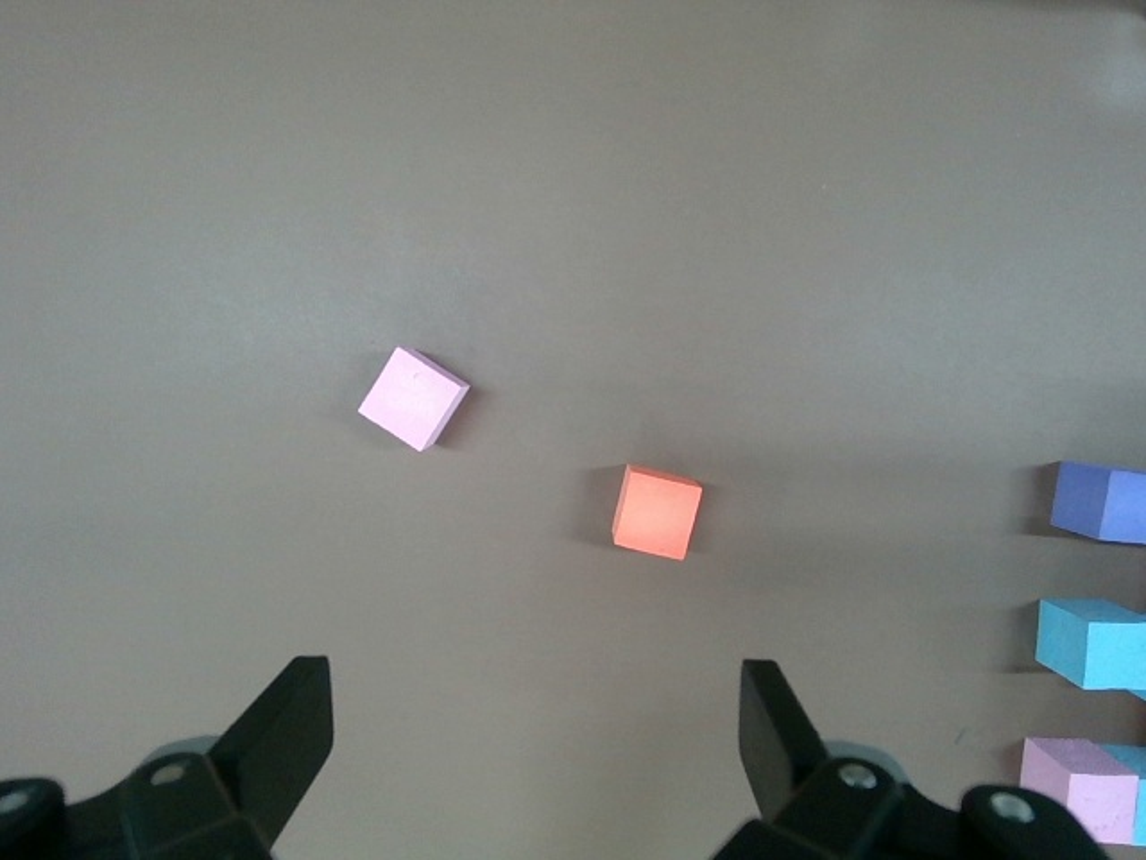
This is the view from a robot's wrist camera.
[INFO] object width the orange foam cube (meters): 0.064
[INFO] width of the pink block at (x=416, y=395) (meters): 0.064
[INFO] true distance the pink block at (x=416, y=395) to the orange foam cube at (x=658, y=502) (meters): 0.213
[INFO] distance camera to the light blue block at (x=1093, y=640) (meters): 0.578
